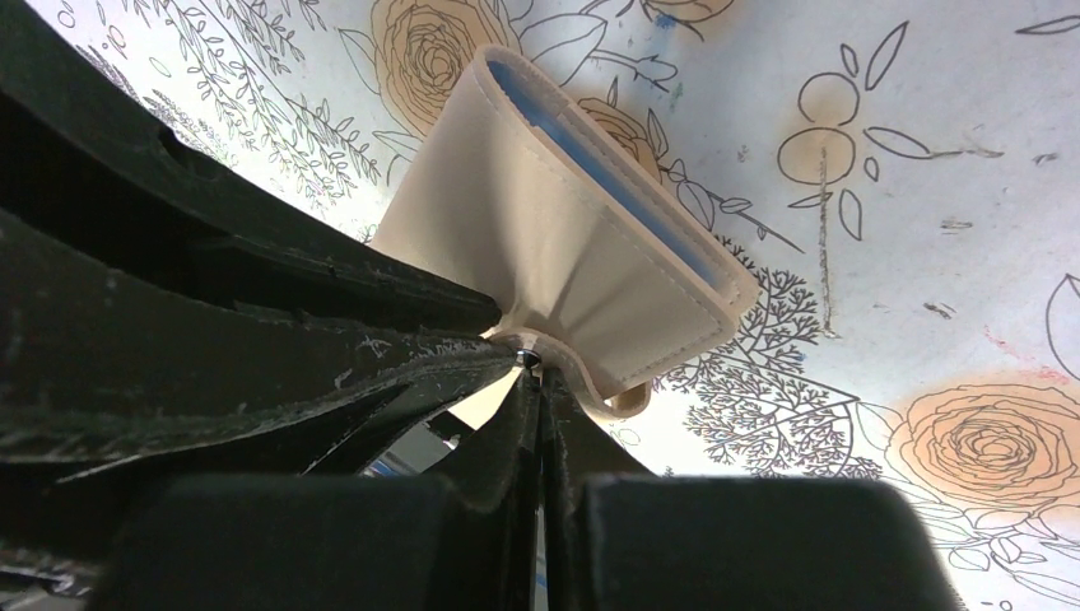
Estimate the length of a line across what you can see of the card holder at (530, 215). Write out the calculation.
Actual span ≈ 7.7 cm
Edge pixels: (428, 136), (707, 349)
Span in pixels = sqrt((707 - 428)^2 + (349 - 136)^2) = 351 px
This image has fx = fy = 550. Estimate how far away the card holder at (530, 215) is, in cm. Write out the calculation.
Depth = focal length * actual span / span in pixels = 550 * 7.7 / 351 = 12.1 cm
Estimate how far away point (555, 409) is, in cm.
11.1
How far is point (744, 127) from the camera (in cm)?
10.1
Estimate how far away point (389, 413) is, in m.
0.11
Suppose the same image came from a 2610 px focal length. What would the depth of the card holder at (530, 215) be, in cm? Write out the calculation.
Depth = focal length * actual span / span in pixels = 2610 * 7.7 / 351 = 57.3 cm
